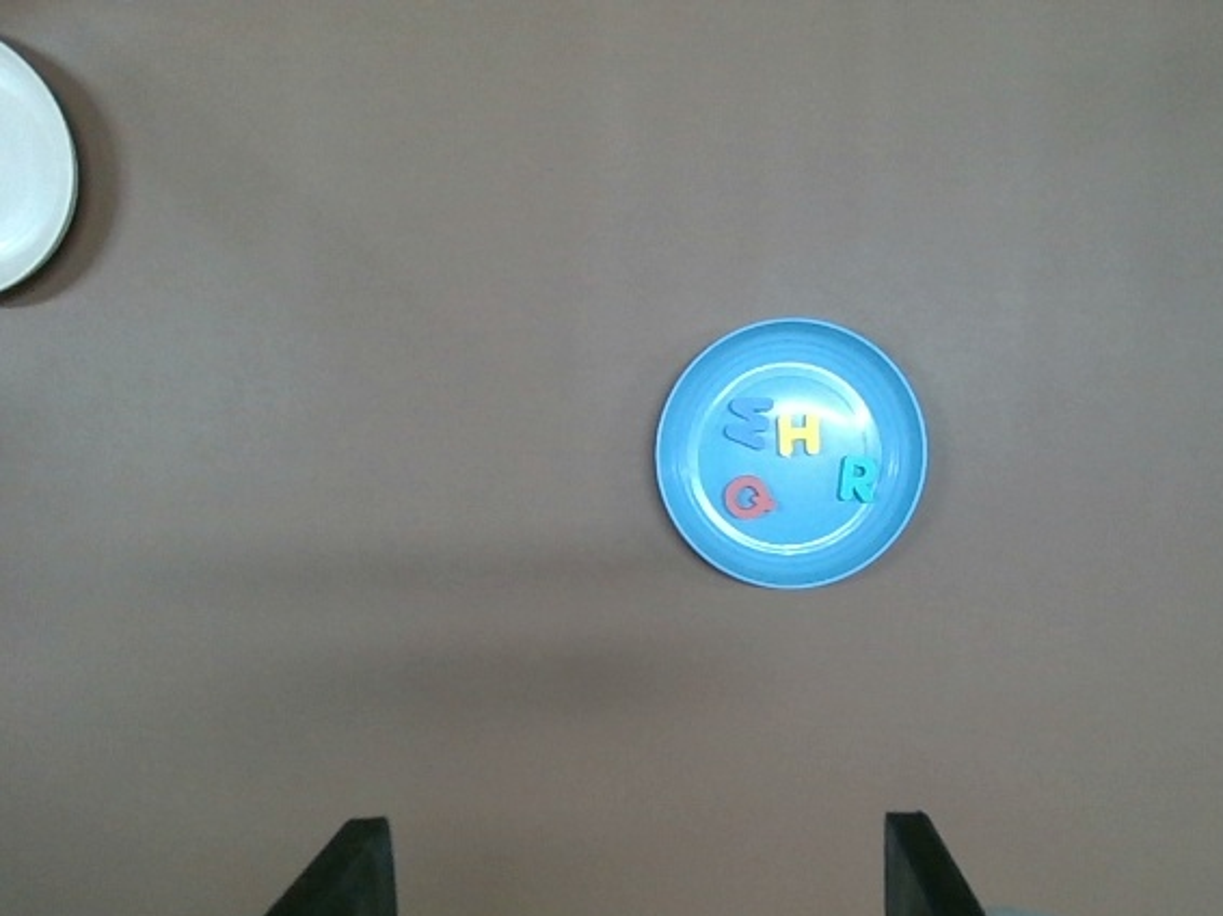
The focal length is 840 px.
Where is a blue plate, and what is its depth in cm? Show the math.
Location: (789, 452)
Edges: (655, 452), (925, 452)
Apparent size = 925 − 655 = 270 px
True size ≈ 19.8 cm
Distance = focal length × true size ÷ apparent size = 840 × 19.8 ÷ 270 = 61.6 cm
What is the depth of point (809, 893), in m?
0.67
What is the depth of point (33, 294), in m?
0.64
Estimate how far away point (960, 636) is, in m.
0.65
